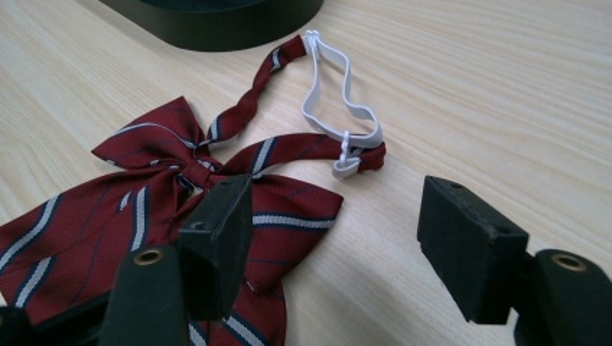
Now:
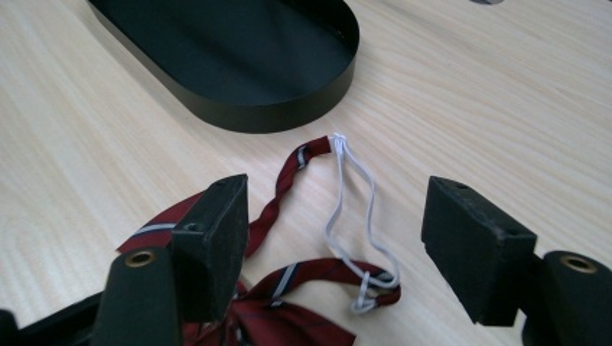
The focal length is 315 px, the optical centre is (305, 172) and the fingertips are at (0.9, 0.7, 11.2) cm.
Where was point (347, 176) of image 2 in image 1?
[324, 73]
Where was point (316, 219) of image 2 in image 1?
[295, 110]
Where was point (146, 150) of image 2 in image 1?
[122, 76]
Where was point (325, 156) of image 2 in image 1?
[301, 60]
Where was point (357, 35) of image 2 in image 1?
out of view
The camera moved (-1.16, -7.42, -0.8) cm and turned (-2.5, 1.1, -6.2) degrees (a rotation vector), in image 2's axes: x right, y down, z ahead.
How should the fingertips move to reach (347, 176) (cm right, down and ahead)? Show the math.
Same point in image 1: (324, 73)
Lens distortion: small
Without the rotation = (324, 73) rotated by (2.5, -1.1, 6.2) degrees = (330, 60)
Parallax in y = 60 - 176 = -116 px
Pixels from centre = 60 - 172 = -112 px
Depth = (focal length · move down - pixels from centre · move ahead) / parallax = (315 · (-7.42) - (-112) · (-0.8)) / (-116) = (-2337.3 - 89.6) / (-116) = -2426.9 / (-116) = 20.9 cm
Right of the camera = (x - centre x) · depth / focal length = (347 - 305) · 20.9 / 315 = 2.8 cm
Down from the camera = (y - centre y) · depth / focal length = (176 - 172) · 20.9 / 315 = 0.3 cm
From the fingertips = (right, down, depth) - fingertips = (2.8, 0.3, 20.9) - (0.9, 0.7, 11.2) = (1.9, -0.4, 9.7) cm
Would the fingertips close on that exact spot? no
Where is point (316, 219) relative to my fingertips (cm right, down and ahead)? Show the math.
Same point in image 1: (295, 110)
Lens distortion: small
Without the rotation = (295, 110) rotated by (2.5, -1.1, 6.2) degrees = (296, 95)
Parallax in y = 95 - 219 = -124 px
Pixels from centre = 95 - 172 = -77 px
Depth = (focal length · move down - pixels from centre · move ahead) / parallax = (315 · (-7.42) - (-77) · (-0.8)) / (-124) = (-2337.3 - 61.6) / (-124) = -2398.9 / (-124) = 19.3 cm
Right of the camera = (x - centre x) · depth / focal length = (316 - 305) · 19.3 / 315 = 0.7 cm
Down from the camera = (y - centre y) · depth / focal length = (219 - 172) · 19.3 / 315 = 2.9 cm
From the fingertips = (right, down, depth) - fingertips = (0.7, 2.9, 19.3) - (0.9, 0.7, 11.2) = (-0.2, 2.2, 8.1) cm
Would the fingertips close on that exact spot? no
